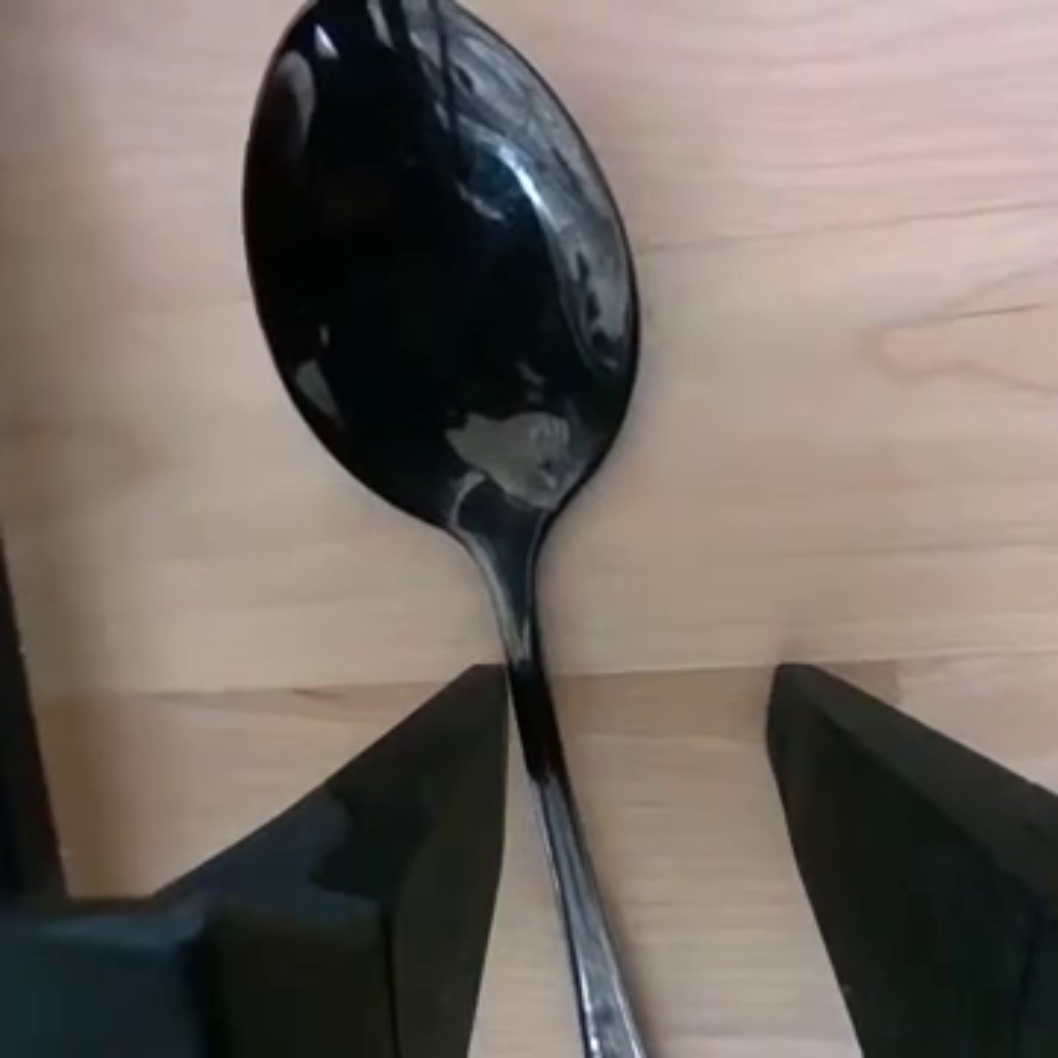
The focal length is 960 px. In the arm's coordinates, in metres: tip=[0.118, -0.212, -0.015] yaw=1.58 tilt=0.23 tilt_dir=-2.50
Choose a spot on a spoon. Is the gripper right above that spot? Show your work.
Spoon: pixel (436, 248)
Going straight down, the gripper lands at: (630, 689)
Error right in the image ≈ -0.020 m
Error up in the image ≈ 0.050 m
Image right, in the arm's axes = (cos(yaw), sin(yaw)) = (cos(1.58), sin(1.58)) = (-0.009, 1.000)
Image up, in the arm's axes = (-sin(yaw), cos(yaw)) = (-1.000, -0.009)
Move = error right × image right + error up × image up = -0.020 × (-0.009, 1.000) + 0.050 × (-1.000, -0.009) = (-0.050, -0.020) m
New position = tip + move = (0.118, -0.212) + (-0.050, -0.020) = (0.068, -0.232) m
Distance to move = √((-0.050)² + (-0.020)²) = 0.054 m
Lined up (within 0.02 m)? 0.054 ≥ 0.02, so no
